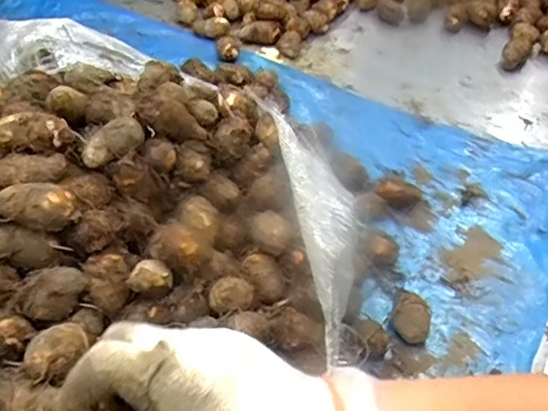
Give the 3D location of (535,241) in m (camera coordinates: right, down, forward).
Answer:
(0.314, 0.043, 0.659)

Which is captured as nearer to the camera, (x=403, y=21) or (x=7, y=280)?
(x=7, y=280)

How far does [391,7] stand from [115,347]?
846mm

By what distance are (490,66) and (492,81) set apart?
3.1 centimetres

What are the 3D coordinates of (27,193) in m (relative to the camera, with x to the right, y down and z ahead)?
(-0.184, -0.009, 0.428)

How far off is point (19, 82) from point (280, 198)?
0.265 metres

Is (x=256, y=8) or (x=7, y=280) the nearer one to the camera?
(x=7, y=280)

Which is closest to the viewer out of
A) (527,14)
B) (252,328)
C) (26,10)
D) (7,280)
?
(7,280)

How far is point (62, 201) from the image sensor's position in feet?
1.429

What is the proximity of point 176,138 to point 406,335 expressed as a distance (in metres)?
0.307

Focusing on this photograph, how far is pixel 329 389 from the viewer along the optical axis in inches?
11.87

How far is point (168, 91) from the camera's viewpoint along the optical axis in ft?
1.814

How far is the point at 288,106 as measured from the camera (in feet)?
2.722

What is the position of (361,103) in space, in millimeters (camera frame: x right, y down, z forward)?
(132, -153, 834)

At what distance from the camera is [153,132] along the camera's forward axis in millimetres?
517

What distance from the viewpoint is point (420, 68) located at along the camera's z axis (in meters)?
0.862

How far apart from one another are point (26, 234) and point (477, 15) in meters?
0.773

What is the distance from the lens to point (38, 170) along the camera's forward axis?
456 mm

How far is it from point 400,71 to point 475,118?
14.3cm

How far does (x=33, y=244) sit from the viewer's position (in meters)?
0.437

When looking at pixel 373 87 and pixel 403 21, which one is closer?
pixel 373 87

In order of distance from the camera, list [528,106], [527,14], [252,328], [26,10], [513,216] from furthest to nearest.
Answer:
[26,10]
[527,14]
[528,106]
[513,216]
[252,328]

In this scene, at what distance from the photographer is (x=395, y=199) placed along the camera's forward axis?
689 millimetres
